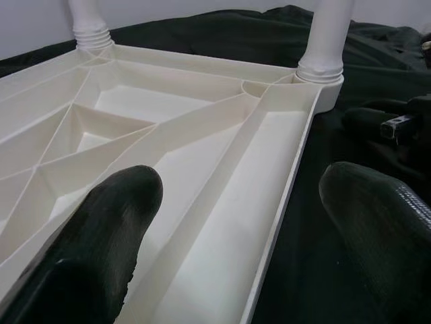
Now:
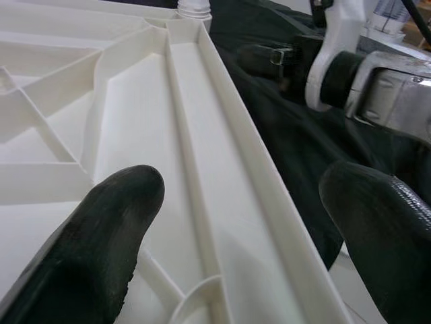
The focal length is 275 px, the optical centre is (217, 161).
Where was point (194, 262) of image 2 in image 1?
out of view
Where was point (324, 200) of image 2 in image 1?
on the gripper
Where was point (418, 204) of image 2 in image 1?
on the gripper
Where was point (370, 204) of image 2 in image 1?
on the gripper
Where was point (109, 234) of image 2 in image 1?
on the gripper
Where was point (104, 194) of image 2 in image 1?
on the gripper
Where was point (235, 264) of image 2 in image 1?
out of view
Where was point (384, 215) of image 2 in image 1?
on the gripper
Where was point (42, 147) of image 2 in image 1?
hidden
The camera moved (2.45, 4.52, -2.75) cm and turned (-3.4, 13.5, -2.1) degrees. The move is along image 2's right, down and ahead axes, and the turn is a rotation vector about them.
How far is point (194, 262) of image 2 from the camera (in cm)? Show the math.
In image 1: out of view, so can't triangulate
Estimated depth: about 11.9 cm
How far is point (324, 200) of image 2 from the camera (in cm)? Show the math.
In image 1: it moves with the camera, so can't triangulate
Estimated depth: about 10.2 cm
